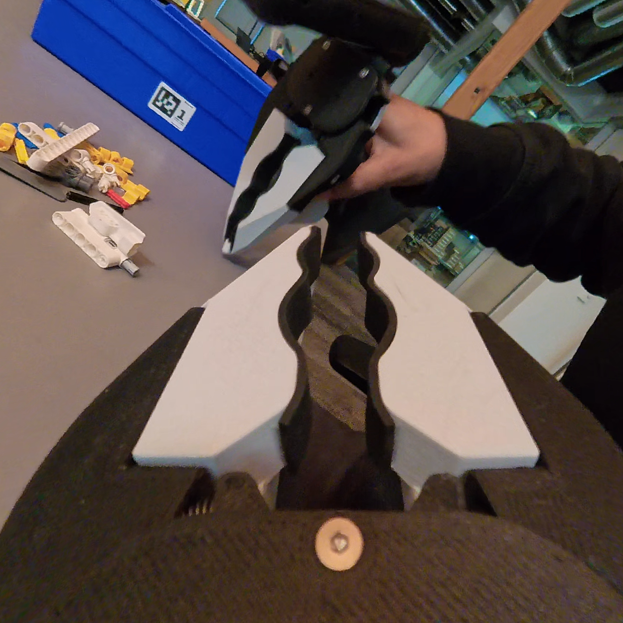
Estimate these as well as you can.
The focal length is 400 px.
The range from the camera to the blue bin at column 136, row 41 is 37 centimeters.
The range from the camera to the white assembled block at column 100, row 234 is 22 centimeters.
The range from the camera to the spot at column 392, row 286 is 10 centimeters.
